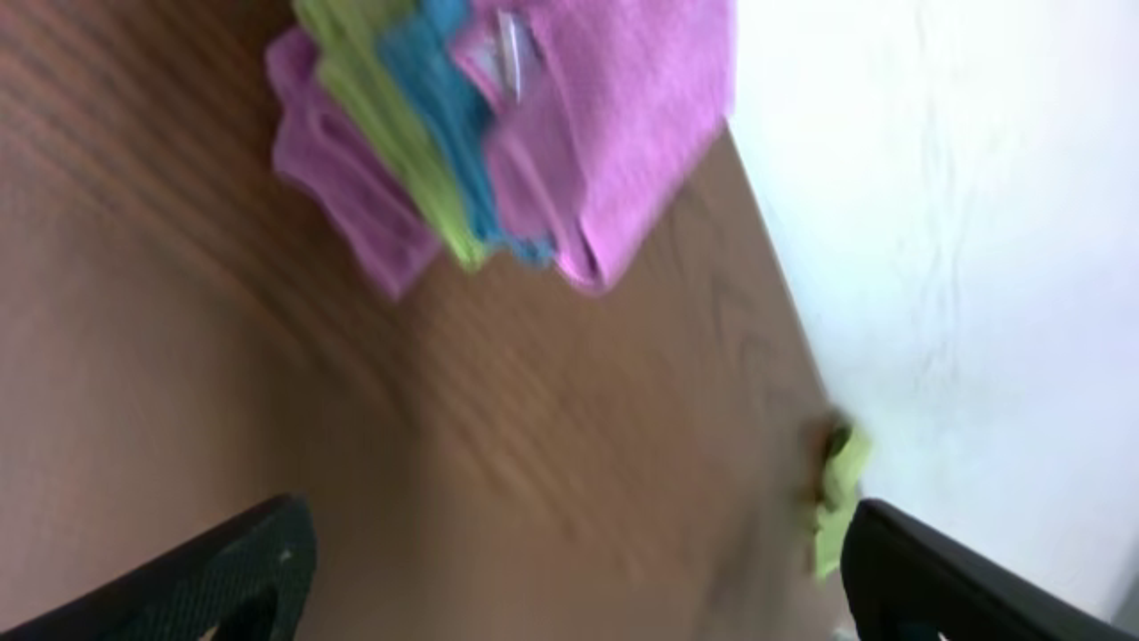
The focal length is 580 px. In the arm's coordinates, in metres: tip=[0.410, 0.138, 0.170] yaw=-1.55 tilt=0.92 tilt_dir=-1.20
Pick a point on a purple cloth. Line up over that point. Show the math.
Purple cloth: at (595, 148)
Spot straight below the gripper: (183, 351)
Gap right in the image: about 0.082 m
Gap up in the image: about 0.071 m
Image right, in the arm's axes = (cos(yaw), sin(yaw)) = (cos(-1.55), sin(-1.55)) = (0.021, -1.000)
Image up, in the arm's axes = (-sin(yaw), cos(yaw)) = (1.000, 0.021)
Move = gap right * image right + gap up * image up = 0.082 * (0.021, -1.000) + 0.071 * (1.000, 0.021) = (0.073, -0.081) m
Goal = tip + move = (0.410, 0.138) + (0.073, -0.081) = (0.483, 0.057) m
Length of the move = sqrt(0.073^2 + (-0.081)^2) = 0.109 m
Already lined up (within 0.02 m)? 0.109 >= 0.02, so no
